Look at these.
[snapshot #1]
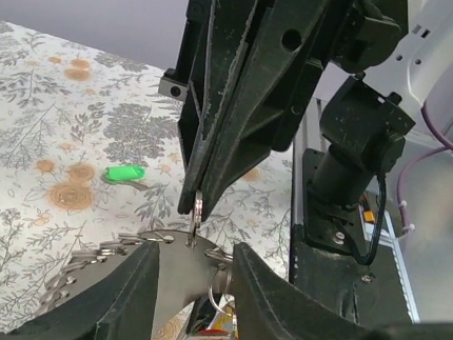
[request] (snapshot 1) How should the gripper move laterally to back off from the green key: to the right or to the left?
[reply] right
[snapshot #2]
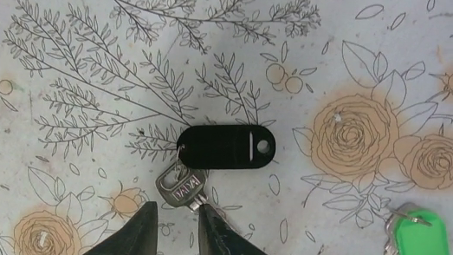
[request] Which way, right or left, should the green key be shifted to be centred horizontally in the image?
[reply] left
